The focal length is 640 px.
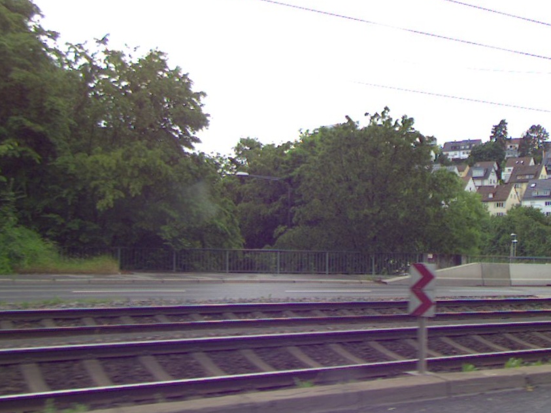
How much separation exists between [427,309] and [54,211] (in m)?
21.6

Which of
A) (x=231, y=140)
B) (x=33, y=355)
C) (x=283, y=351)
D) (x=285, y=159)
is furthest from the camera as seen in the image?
(x=231, y=140)

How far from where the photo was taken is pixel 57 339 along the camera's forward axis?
778 cm

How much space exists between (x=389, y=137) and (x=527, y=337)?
18.5 meters

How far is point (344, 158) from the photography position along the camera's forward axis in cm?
3151

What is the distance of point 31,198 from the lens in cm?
2605

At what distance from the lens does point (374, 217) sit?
29751 millimetres

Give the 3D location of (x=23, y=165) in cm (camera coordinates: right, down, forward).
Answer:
(-1007, -156, 2618)

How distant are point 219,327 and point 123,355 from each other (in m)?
1.98

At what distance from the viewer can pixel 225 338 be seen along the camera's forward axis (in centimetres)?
819

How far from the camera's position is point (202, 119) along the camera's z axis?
28.0 meters

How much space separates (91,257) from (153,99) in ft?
27.7

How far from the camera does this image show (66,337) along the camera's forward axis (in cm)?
788

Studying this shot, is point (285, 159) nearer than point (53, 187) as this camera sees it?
No

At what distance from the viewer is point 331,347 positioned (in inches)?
330

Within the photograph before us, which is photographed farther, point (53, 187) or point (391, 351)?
point (53, 187)

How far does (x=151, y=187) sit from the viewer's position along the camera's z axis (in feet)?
94.6

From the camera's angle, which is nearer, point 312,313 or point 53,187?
point 312,313

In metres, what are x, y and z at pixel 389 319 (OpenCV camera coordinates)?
(1.85, 1.76, 10.24)

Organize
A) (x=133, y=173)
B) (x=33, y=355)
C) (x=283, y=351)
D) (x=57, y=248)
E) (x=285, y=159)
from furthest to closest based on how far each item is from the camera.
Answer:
(x=285, y=159), (x=57, y=248), (x=133, y=173), (x=283, y=351), (x=33, y=355)

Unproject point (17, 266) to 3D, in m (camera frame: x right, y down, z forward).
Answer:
(-8.67, 1.97, 21.86)

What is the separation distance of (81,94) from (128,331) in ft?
85.0

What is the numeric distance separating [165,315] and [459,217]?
75.5 ft
